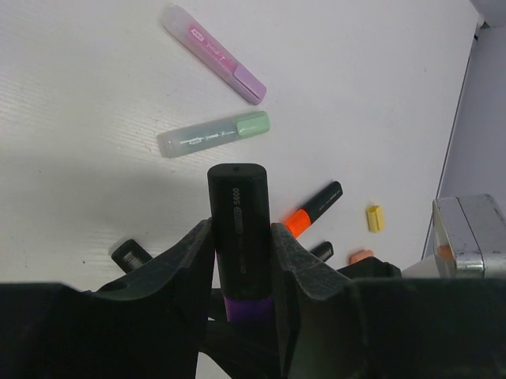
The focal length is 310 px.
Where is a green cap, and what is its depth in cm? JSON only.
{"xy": [254, 124], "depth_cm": 32.0}
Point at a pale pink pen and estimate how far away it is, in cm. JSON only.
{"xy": [182, 25], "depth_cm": 26.7}
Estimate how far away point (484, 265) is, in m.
0.111
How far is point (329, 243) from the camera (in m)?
0.428
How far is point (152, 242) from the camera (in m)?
0.292
